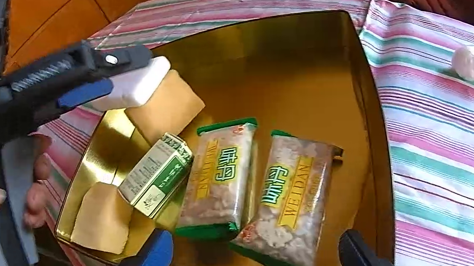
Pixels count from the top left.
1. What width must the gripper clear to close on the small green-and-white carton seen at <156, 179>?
A gripper closing on the small green-and-white carton seen at <156, 179> needs an opening of about 1.7 inches.
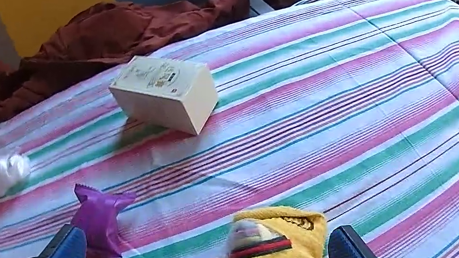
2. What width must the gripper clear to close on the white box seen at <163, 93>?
A gripper closing on the white box seen at <163, 93> needs an opening of about 2.7 inches.
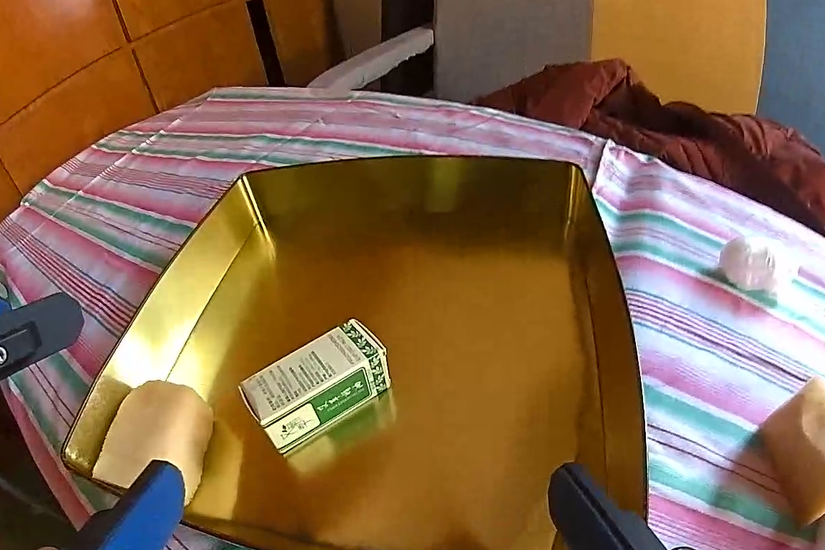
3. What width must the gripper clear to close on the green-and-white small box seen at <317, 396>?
A gripper closing on the green-and-white small box seen at <317, 396> needs an opening of about 1.7 inches.
